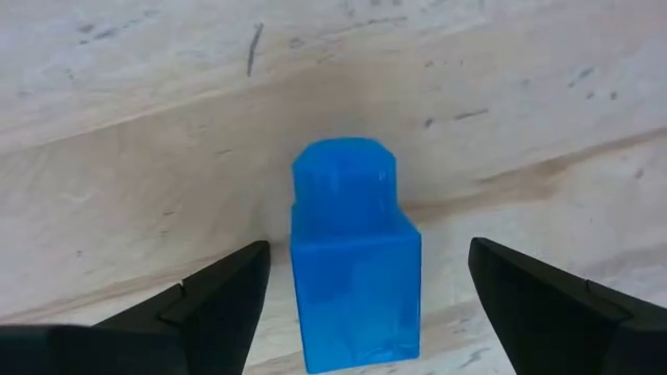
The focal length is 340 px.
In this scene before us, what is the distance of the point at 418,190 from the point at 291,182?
42 millimetres

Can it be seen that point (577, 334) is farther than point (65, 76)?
No

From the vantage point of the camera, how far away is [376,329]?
3.57 inches

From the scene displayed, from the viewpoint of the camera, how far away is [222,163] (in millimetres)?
103

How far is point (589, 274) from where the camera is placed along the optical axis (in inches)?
5.18

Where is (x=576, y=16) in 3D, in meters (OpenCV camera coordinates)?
(0.071, -0.052, 0.099)

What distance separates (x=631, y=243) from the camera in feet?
0.422

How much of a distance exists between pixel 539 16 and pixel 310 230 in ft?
0.299

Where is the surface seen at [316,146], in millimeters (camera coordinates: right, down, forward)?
(-6, -13, 100)

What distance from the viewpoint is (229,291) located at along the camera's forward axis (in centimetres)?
7.7

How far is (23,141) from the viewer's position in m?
0.095

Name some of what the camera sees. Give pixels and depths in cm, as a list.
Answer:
- blue block [354,260]: 8.4 cm

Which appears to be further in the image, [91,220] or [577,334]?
[91,220]

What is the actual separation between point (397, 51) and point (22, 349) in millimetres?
98

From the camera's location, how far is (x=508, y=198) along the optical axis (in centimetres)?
11.7

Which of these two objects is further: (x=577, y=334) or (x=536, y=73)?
(x=536, y=73)

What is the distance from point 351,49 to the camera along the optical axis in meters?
0.096

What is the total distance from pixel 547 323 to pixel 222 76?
0.331 ft
